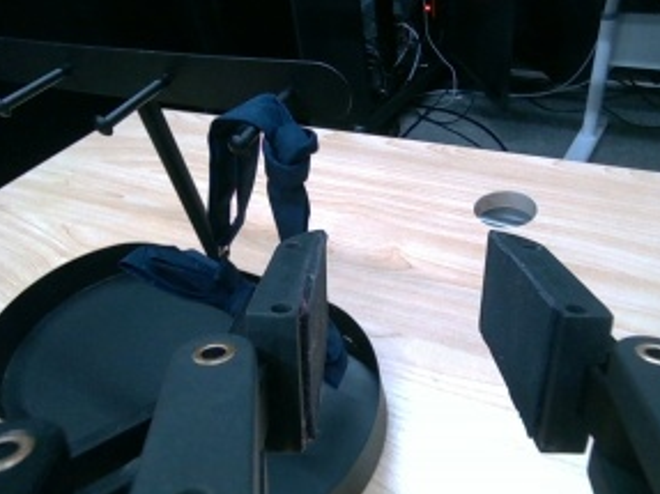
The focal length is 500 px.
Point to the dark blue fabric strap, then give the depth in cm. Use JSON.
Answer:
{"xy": [274, 171], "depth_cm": 18.9}

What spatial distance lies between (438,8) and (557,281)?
1908mm

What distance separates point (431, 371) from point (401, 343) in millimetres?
29

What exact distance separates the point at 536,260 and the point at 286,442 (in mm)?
53

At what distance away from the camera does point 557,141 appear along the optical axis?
1578mm

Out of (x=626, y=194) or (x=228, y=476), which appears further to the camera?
(x=626, y=194)

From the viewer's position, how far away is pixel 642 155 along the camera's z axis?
56.92 inches

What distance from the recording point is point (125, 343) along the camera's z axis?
0.36 metres

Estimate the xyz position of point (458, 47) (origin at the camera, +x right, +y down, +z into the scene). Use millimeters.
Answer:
(467, -724, 1787)

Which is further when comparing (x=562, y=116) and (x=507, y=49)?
(x=562, y=116)

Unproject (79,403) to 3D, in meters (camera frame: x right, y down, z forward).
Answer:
(-0.162, 0.102, 0.333)

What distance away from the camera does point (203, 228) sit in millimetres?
316

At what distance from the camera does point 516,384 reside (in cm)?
8.5

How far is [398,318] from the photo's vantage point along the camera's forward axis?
1.096 feet

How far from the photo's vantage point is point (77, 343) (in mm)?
375

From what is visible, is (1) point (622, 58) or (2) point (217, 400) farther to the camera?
(1) point (622, 58)

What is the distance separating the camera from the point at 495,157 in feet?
1.50

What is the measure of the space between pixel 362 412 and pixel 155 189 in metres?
0.36
